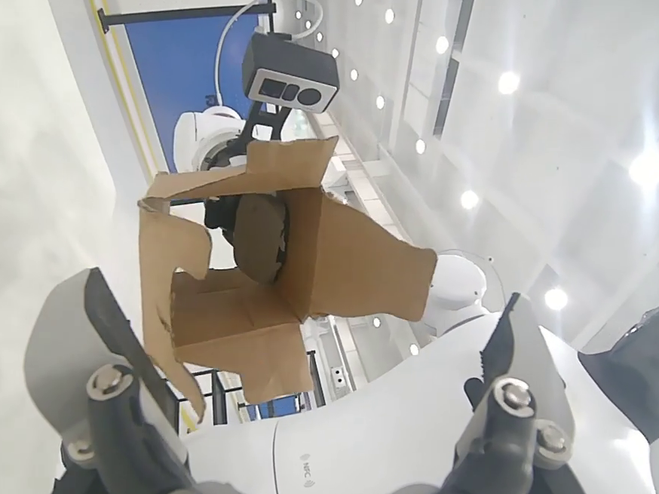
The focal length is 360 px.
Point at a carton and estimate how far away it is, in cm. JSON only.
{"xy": [207, 317], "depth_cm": 19.9}
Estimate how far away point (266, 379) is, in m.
0.193
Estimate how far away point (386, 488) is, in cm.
40.1
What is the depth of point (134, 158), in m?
2.831
